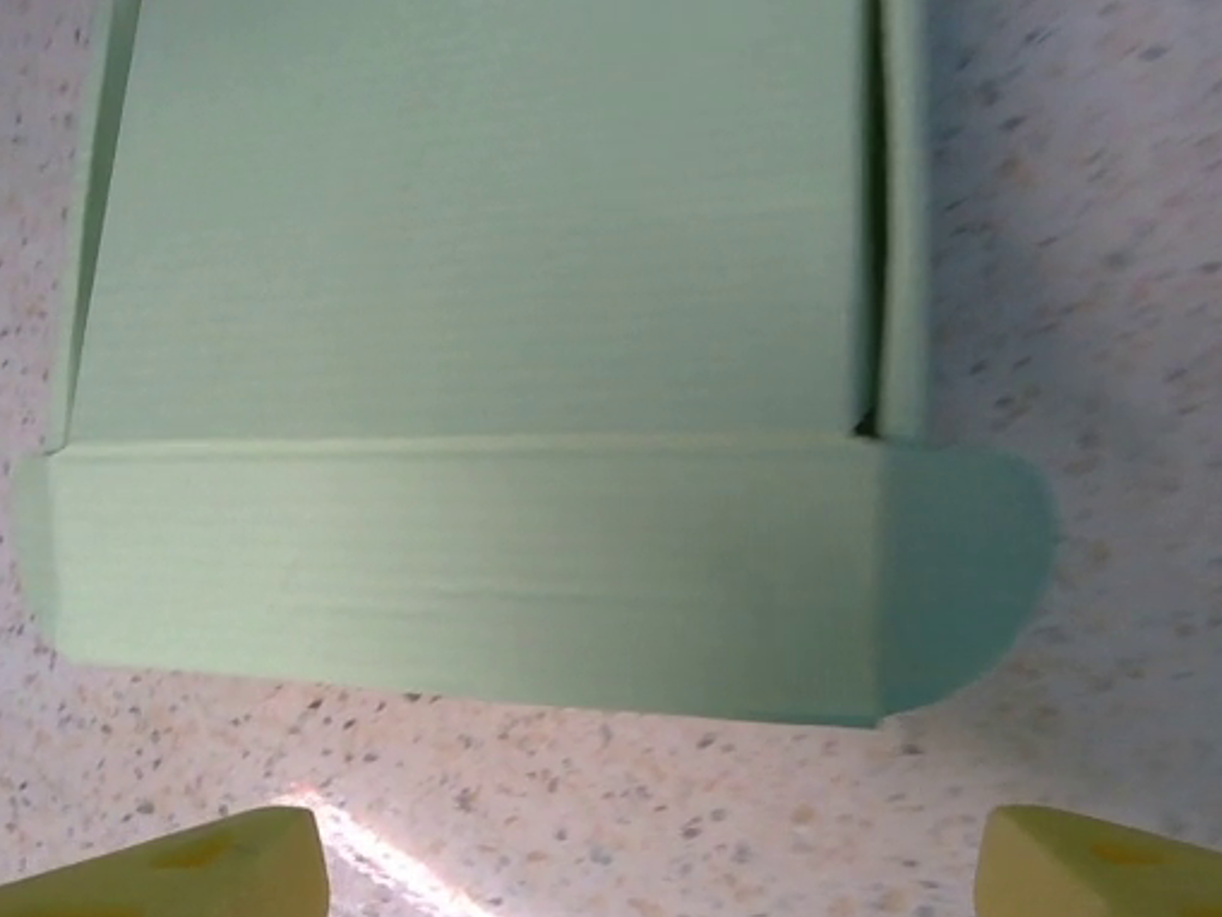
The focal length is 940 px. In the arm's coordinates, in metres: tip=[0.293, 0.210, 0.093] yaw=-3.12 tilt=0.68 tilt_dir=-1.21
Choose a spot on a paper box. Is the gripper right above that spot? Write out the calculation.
Paper box: at (490, 361)
Spot straight below the gripper: (765, 767)
Gap right in the image ≈ -0.035 m
Gap up in the image ≈ 0.066 m
Image right, in the arm's axes = (cos(yaw), sin(yaw)) = (cos(-3.12), sin(-3.12)) = (-1.000, -0.022)
Image up, in the arm's axes = (-sin(yaw), cos(yaw)) = (0.022, -1.000)
Move = gap right × image right + gap up × image up = -0.035 × (-1.000, -0.022) + 0.066 × (0.022, -1.000) = (0.036, -0.065) m
Goal = tip + move = (0.293, 0.210) + (0.036, -0.065) = (0.329, 0.145) m
Length of the move = √(0.036² + (-0.065)²) = 0.074 m
Lined up (within 0.02 m)? 0.074 ≥ 0.02, so no
